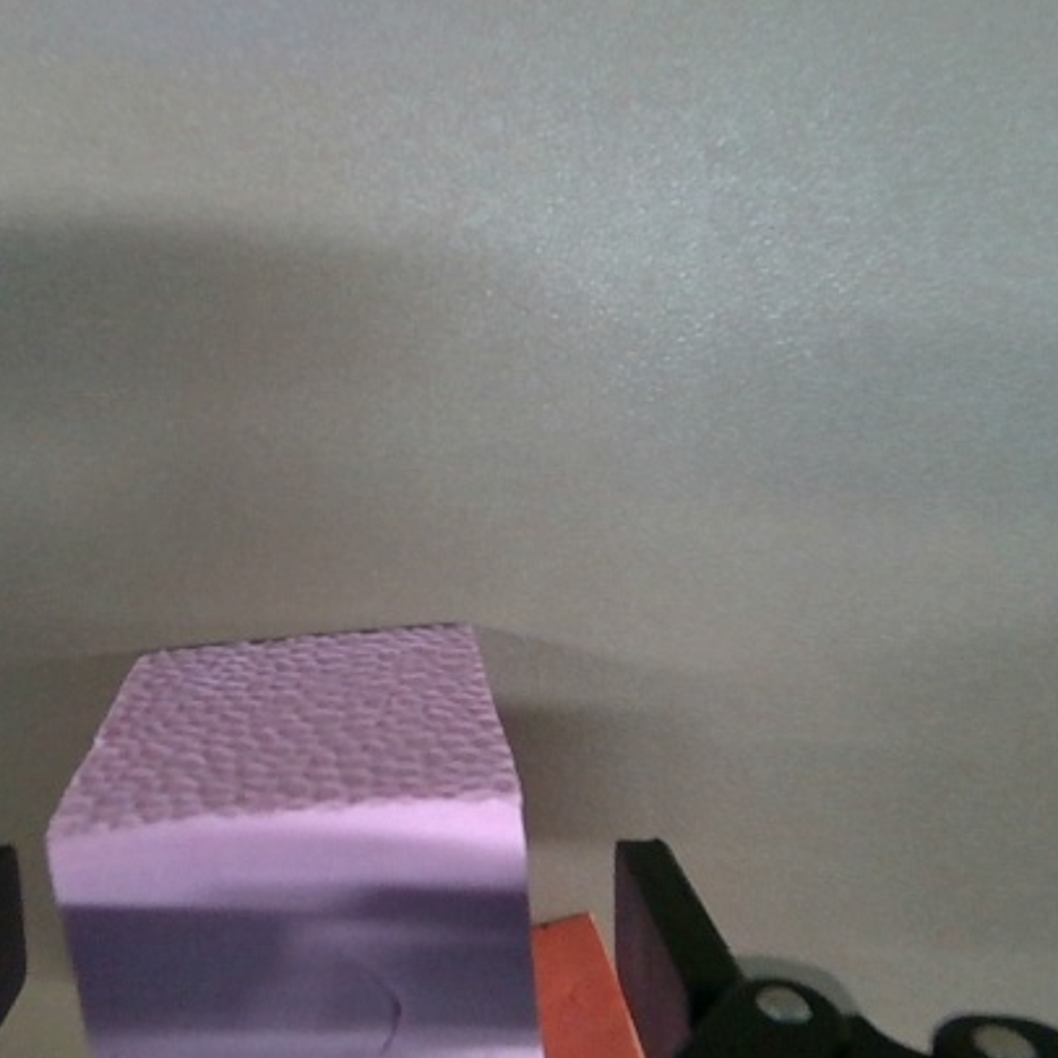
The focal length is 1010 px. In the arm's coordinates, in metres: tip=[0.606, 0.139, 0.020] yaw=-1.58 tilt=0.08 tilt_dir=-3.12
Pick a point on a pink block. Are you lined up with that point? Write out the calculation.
Pink block: pixel (293, 876)
Where the gripper would land: (320, 855)
Offset right in the picture ≈ -0.001 m
Offset up in the picture ≈ 0.021 m (measured in the arm's xy plane; from this camera angle, the point appears below the landing spot)
Picture right, in the arm's axes = (cos(yaw), sin(yaw)) = (cos(-1.58), sin(-1.58)) = (-0.009, -1.000)
Picture up, in the arm's axes = (-sin(yaw), cos(yaw)) = (1.000, -0.009)
Move = offset right × picture right + offset up × picture up = -0.001 × (-0.009, -1.000) + 0.021 × (1.000, -0.009) = (0.021, 0.001) m
Goal = tip + move = (0.606, 0.139) + (0.021, 0.001) = (0.627, 0.140) m
Length of the move = √(0.021² + 0.001²) = 0.021 m
Lined up (within 0.02 m)? 0.021 ≥ 0.02, so no
